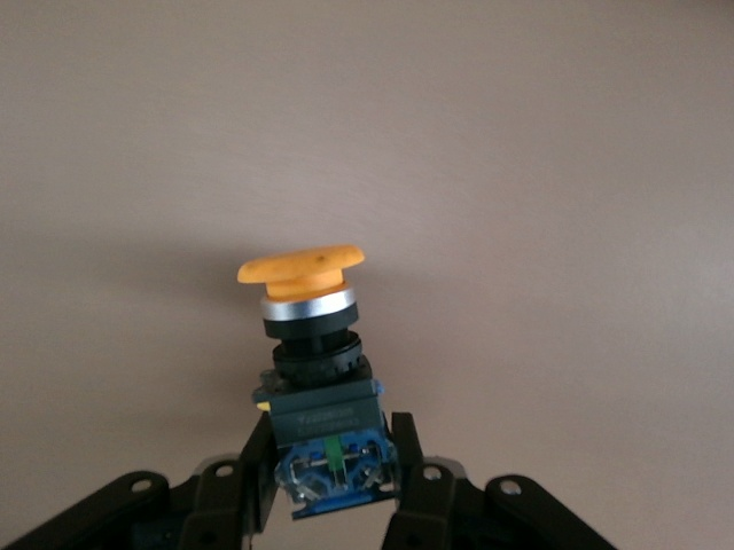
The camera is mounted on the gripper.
In camera coordinates, point (x=453, y=120) has a depth of 30.0 cm.
In camera coordinates, point (x=450, y=520) has a depth of 10.0 cm.
In camera coordinates, point (x=72, y=114) has a depth of 26.4 cm.
In camera coordinates, point (x=554, y=478) has a depth of 34.1 cm.
In camera coordinates, point (x=392, y=189) has a depth of 29.9 cm.
In camera coordinates, point (x=373, y=183) has a depth of 29.6 cm.
Judging by eye, point (x=664, y=242) is 33.4 cm from the camera.
The distance separating point (x=554, y=478) and point (x=450, y=520) is roughly 29.0 cm.
